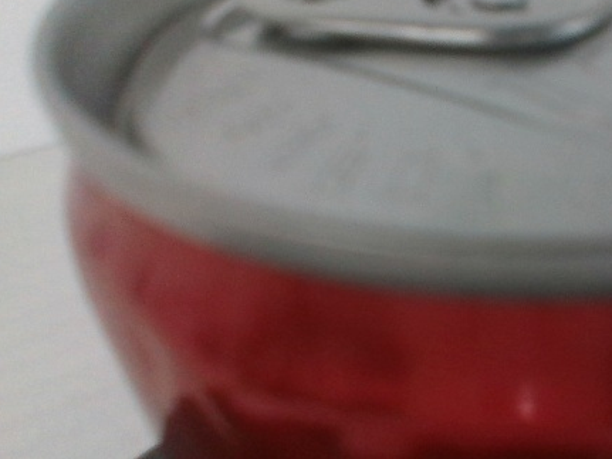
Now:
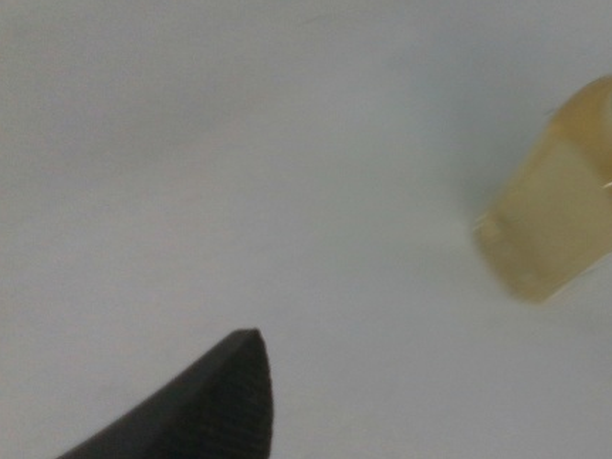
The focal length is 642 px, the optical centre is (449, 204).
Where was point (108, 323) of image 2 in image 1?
out of view
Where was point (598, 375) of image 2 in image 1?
out of view
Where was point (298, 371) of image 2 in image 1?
out of view
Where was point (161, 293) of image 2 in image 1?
out of view
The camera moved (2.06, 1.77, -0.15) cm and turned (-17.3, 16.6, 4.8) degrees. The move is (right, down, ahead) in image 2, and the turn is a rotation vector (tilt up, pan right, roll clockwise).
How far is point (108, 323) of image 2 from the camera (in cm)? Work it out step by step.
In image 1: out of view, so can't triangulate
Depth by eye ≈ 30.0 cm
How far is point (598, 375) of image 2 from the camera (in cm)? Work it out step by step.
In image 1: out of view, so can't triangulate
Depth by eye ≈ 34.3 cm
